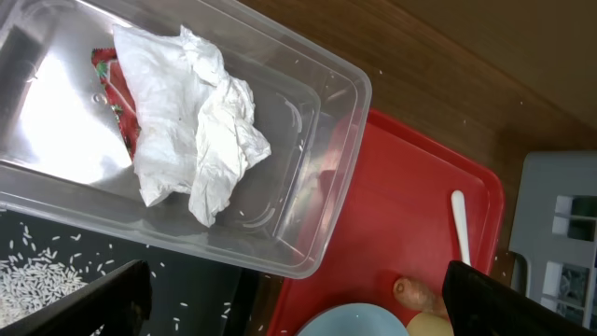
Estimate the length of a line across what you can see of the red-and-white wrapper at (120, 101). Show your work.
Actual size ≈ 8.9 cm
Edges: (100, 49), (136, 142)
Apparent size = √((136 - 100)² + (142 - 49)²) = 100 px
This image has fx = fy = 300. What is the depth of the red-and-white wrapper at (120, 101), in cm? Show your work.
Distance = focal length · actual size / apparent size = 300 · 8.9 / 100 = 26.7 cm
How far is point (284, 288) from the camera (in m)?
0.34
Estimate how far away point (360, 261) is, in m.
0.37
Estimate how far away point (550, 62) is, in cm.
50.7
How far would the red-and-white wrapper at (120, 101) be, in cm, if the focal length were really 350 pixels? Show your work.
Distance = focal length · actual size / apparent size = 350 · 8.9 / 100 = 31.1 cm
